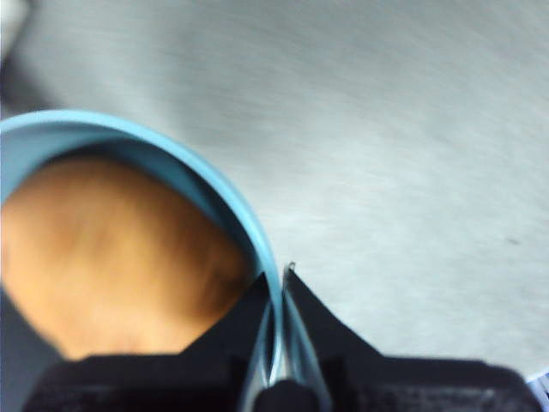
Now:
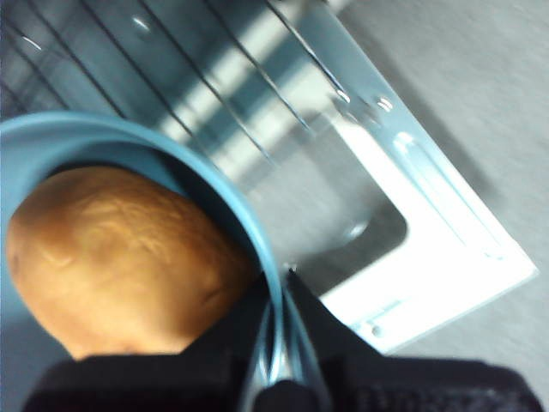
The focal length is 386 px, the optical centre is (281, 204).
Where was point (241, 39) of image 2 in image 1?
out of view
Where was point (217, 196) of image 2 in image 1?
moved
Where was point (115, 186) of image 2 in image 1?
moved
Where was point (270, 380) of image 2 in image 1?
moved
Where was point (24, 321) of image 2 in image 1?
out of view
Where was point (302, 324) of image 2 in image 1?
on the gripper
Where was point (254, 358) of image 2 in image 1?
on the gripper
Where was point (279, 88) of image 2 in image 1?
out of view
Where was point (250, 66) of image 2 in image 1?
out of view
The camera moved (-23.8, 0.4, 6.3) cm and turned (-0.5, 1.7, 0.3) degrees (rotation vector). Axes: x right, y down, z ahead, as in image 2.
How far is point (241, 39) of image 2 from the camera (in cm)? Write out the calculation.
In image 1: out of view, so can't triangulate
Depth ≈ 20.7 cm
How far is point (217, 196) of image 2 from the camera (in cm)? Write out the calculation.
In image 1: it moved, so can't triangulate
Depth ≈ 13.8 cm
